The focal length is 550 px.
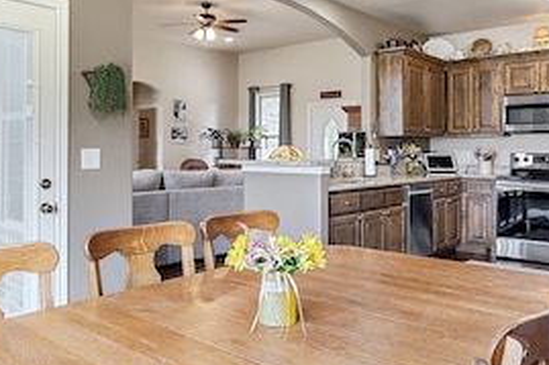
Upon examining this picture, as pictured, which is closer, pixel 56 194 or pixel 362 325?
pixel 362 325

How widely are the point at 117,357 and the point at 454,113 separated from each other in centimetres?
640

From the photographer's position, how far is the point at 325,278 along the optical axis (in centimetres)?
196

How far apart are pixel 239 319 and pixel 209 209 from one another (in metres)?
4.07

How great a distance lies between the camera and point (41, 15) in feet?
9.63

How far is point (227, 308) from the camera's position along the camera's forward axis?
1584 mm

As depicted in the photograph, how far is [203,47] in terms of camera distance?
353 inches

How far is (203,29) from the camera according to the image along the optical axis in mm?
6685

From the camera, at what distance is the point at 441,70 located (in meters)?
6.83

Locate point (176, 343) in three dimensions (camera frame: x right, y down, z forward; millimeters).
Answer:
(-239, 379, 1298)

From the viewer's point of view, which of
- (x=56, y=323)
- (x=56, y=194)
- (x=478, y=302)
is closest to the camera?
(x=56, y=323)

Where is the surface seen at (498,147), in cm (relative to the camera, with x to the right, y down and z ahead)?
(271, -44, 693)

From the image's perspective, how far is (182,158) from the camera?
8890 millimetres

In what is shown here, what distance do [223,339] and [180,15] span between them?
5.95m

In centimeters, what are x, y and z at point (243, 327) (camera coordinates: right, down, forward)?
(-9, 37, 143)

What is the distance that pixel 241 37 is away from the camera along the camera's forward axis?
8211 millimetres

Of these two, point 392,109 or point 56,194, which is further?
point 392,109

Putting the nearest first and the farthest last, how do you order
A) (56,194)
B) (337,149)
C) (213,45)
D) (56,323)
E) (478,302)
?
(56,323), (478,302), (56,194), (337,149), (213,45)

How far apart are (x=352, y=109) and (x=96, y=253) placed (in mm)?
6915

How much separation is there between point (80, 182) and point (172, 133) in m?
5.60

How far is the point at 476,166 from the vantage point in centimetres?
700

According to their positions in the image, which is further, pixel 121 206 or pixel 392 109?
pixel 392 109

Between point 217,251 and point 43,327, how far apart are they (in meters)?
4.21
